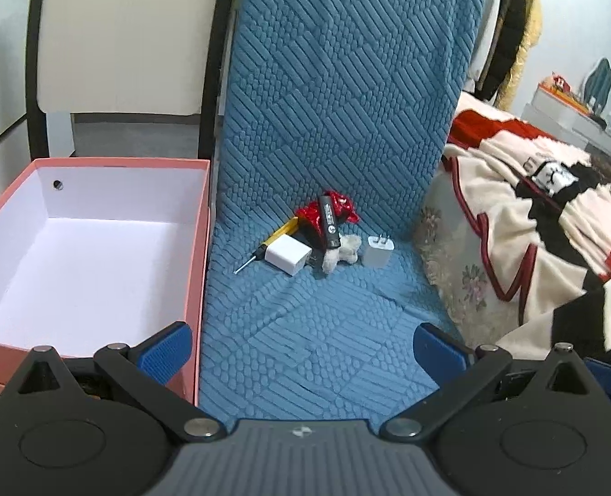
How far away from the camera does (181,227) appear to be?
21.52 inches

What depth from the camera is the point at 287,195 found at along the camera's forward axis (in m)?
0.566

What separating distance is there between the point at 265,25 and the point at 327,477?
1.614 ft

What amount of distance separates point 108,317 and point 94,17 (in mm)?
442

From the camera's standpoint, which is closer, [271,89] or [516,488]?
[516,488]

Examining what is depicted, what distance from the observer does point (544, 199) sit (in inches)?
18.11

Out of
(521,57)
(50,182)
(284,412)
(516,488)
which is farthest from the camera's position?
(521,57)

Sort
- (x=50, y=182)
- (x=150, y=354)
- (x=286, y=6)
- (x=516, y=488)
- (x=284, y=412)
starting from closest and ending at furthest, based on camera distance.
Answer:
1. (x=516, y=488)
2. (x=150, y=354)
3. (x=284, y=412)
4. (x=286, y=6)
5. (x=50, y=182)

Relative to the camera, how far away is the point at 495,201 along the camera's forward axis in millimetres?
477

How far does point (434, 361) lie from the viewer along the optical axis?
4.69 inches

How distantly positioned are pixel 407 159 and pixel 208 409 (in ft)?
1.573

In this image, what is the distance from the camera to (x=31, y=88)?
15.18 inches

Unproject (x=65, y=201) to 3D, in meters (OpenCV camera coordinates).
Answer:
(-0.410, -0.080, 0.481)

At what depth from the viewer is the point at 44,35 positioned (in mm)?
344

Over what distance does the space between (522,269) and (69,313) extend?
59.4 centimetres

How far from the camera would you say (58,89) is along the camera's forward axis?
405 mm

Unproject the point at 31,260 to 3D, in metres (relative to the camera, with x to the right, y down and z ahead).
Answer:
(-0.432, 0.019, 0.415)

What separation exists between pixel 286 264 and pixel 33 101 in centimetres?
51.7

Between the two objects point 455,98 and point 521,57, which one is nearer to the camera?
point 455,98

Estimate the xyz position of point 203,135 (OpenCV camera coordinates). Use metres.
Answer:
(-0.152, -0.169, 0.483)

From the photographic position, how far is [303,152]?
52.5cm

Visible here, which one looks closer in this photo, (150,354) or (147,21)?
(150,354)

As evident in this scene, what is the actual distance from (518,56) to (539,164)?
1.236 m
